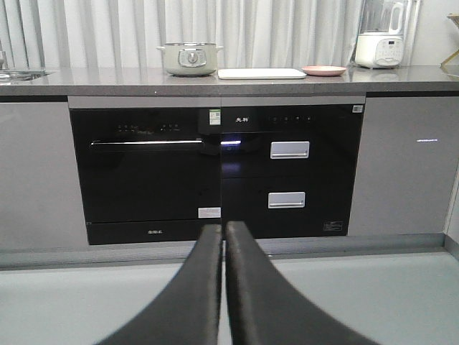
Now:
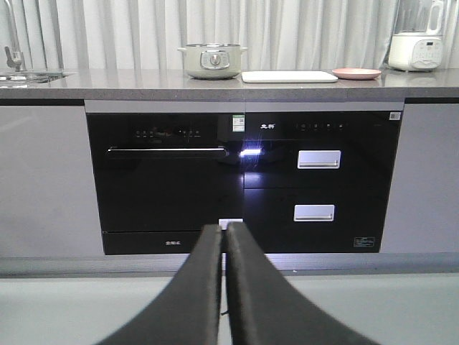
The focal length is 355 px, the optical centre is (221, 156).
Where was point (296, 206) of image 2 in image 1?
[270, 194]
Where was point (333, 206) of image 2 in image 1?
[303, 193]
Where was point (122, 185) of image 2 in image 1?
[106, 178]
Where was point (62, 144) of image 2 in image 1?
[46, 139]
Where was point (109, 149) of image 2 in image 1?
[92, 143]
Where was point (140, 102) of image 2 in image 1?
[121, 98]
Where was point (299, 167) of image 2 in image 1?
[272, 157]
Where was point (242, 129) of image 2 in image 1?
[218, 123]
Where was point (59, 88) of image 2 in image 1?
[42, 85]
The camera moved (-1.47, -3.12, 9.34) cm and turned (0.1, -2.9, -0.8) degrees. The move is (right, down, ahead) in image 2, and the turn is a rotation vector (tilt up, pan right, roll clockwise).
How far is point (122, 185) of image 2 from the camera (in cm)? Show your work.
Match in image 1: (106, 178)
Lens distortion: small
Corrected for the turn = (106, 178) rotated by (-0.1, 2.9, 0.8) degrees = (125, 177)
Shift in y = 177 - 185 = -8 px, too small to triangulate
Estimated depth ≈ 140.2 cm
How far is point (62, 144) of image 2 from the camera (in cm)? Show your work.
Match in image 1: (46, 139)
Lens distortion: small
Corrected for the turn = (46, 139) rotated by (-0.1, 2.9, 0.8) degrees = (68, 138)
Shift in x = 68 - 62 = 6 px, too small to triangulate
Estimated depth ≈ 133.6 cm
